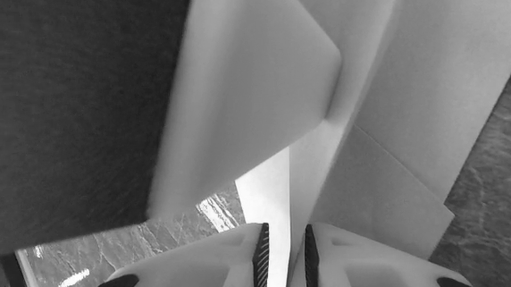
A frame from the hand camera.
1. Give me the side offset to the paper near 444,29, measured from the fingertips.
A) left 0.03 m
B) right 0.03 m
B
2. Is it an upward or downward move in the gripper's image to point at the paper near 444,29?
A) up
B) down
A
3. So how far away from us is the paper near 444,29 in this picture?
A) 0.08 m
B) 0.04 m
A
